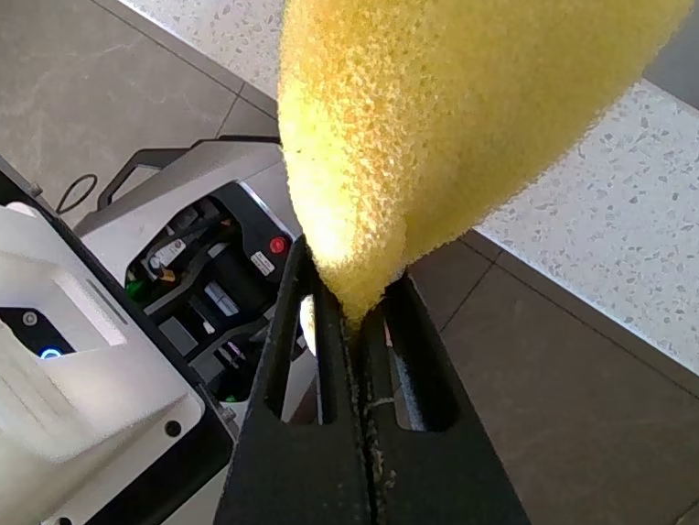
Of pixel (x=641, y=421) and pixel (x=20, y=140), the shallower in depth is pixel (x=641, y=421).
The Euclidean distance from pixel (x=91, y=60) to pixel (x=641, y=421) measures 1.60 metres.
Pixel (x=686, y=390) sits 1.31 metres from the camera.
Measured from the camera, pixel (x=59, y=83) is 1.53 metres away.
